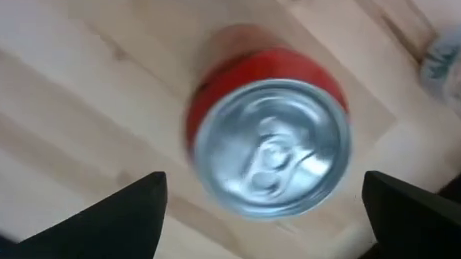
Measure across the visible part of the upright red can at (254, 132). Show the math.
True size ≈ 5.6 cm
Edges: (184, 132), (349, 132)
Apparent size = 349 - 184 = 165 px
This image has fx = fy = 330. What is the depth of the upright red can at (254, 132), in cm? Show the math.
Depth = focal length * true size / apparent size = 330 * 5.6 / 165 = 11.2 cm
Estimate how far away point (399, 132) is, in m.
0.250
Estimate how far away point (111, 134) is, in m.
0.233
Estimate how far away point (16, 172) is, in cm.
23.9
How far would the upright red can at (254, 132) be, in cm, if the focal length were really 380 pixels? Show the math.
Depth = focal length * true size / apparent size = 380 * 5.6 / 165 = 12.9 cm
